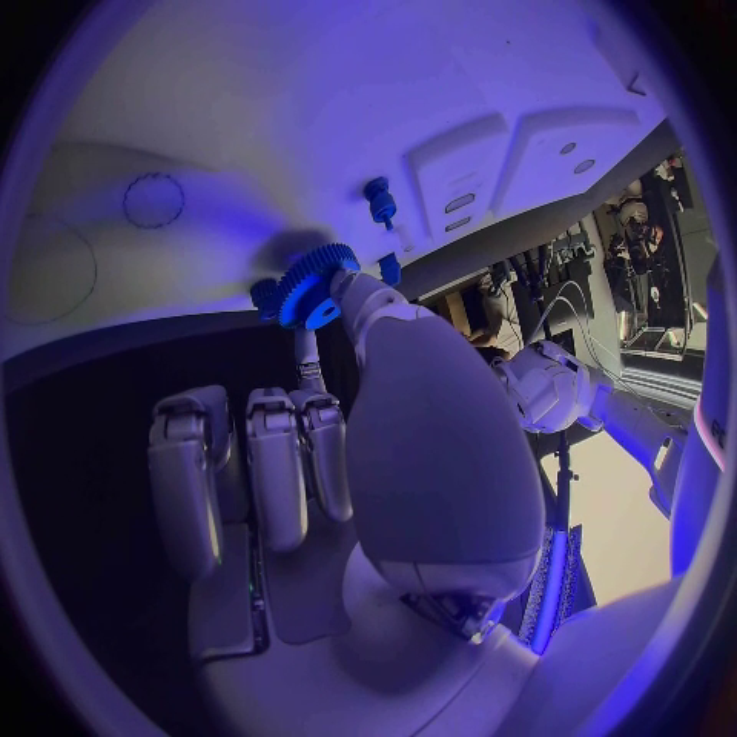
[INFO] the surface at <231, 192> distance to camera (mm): 61
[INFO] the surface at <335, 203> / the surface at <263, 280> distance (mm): 74
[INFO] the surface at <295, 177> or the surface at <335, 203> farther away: surface at <335, 203>
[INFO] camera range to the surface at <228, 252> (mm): 91
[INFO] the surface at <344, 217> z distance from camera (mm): 114
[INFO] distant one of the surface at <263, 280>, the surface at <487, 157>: surface at <263, 280>
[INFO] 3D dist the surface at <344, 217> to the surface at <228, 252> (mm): 70
